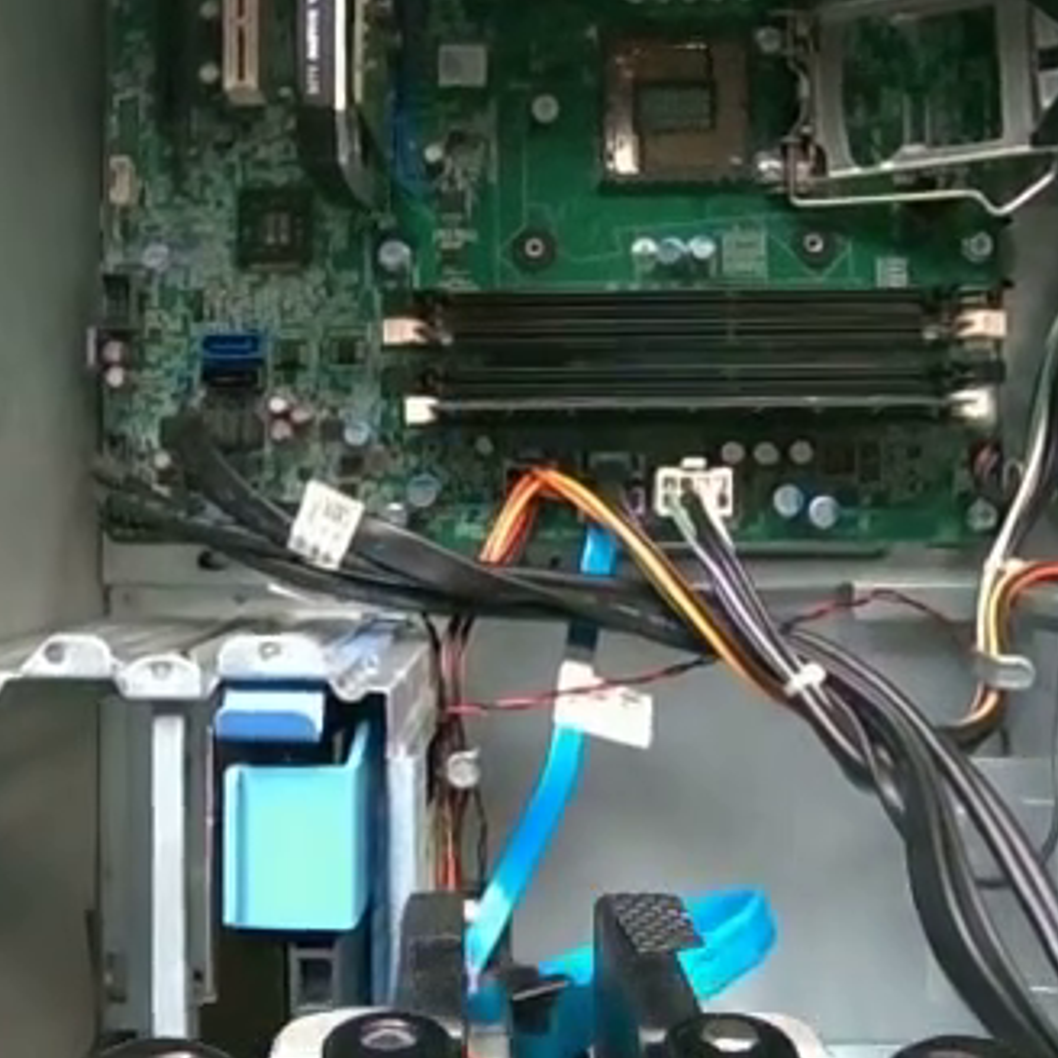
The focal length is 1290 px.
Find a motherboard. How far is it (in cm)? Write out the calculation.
Pixel: (578, 82)
Endpoints: (110, 103), (1039, 112)
Size in the image = √((1039 - 110)² + (112 - 103)²) = 929 px
True size ≈ 24.5 cm
Depth = focal length × true size / size in the image = 1290 × 24.5 / 929 = 34.0 cm
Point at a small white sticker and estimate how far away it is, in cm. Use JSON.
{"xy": [327, 517], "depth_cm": 27.7}
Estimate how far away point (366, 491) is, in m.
0.35
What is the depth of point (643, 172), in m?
0.35
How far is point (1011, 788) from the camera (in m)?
0.29
